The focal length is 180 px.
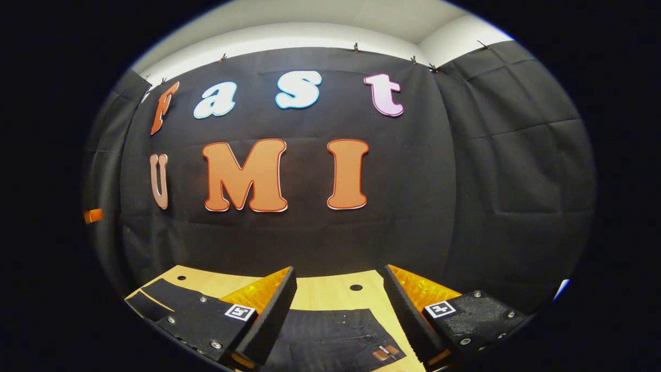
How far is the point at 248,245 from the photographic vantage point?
68.7 centimetres

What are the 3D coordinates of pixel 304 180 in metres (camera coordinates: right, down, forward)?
(-0.103, -0.026, 0.693)

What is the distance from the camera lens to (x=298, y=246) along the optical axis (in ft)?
2.330

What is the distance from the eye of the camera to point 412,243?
2.488ft

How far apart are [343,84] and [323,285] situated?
3.349ft

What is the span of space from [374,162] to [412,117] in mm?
368

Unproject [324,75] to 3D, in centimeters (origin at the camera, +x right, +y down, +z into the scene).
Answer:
(-3.3, -60.2, 67.9)

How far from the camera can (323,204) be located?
0.712 m

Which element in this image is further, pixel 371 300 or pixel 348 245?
pixel 348 245

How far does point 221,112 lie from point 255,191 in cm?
45.7

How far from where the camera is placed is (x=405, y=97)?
753mm

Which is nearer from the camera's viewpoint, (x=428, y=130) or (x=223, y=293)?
(x=223, y=293)

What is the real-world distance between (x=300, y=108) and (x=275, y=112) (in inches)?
4.20

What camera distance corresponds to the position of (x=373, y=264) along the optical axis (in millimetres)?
782

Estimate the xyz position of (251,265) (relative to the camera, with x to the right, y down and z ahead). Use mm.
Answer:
(-383, 431, 700)

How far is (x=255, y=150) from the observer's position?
0.649m

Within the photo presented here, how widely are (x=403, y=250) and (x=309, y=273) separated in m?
0.486

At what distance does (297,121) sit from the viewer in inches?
26.54

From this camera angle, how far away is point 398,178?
2.510 ft

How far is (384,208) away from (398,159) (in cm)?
26.4
